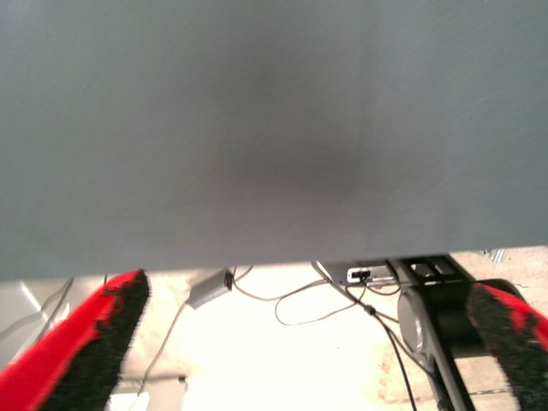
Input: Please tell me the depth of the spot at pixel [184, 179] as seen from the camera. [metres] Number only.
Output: 0.207
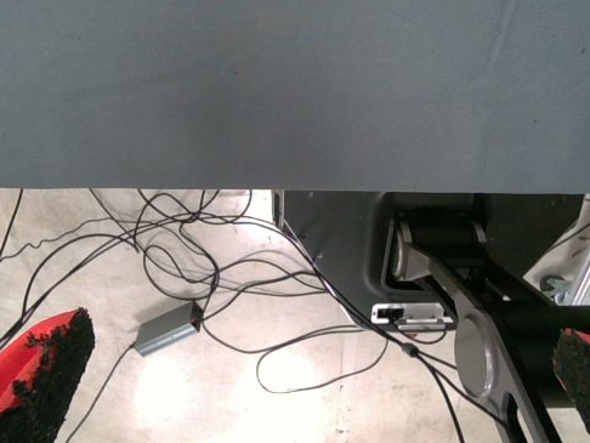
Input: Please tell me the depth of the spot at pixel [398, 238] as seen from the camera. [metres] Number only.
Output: 0.935
